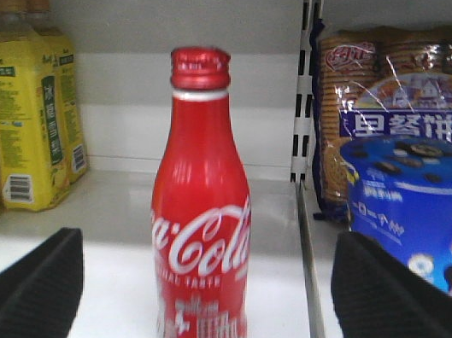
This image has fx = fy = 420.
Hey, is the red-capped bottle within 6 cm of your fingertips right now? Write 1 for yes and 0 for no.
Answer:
0
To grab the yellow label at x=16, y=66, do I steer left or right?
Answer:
Pretty sure it's left.
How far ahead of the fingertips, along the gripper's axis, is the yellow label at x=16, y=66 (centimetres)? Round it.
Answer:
About 30 cm.
